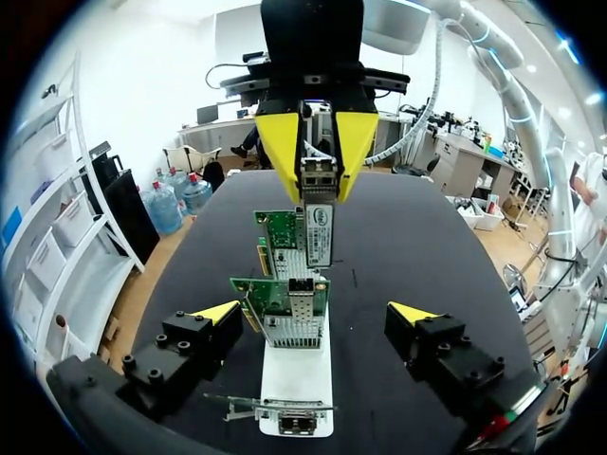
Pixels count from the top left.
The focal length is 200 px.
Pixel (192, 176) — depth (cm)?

It's roughly 131.3 cm from the lens.

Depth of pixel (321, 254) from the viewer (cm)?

Depth: 12.1 cm.

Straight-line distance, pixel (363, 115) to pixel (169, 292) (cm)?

About 36.3 cm.

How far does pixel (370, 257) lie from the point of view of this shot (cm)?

About 33.7 cm from the camera.

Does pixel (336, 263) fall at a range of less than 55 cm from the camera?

yes

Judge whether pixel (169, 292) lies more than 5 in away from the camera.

yes

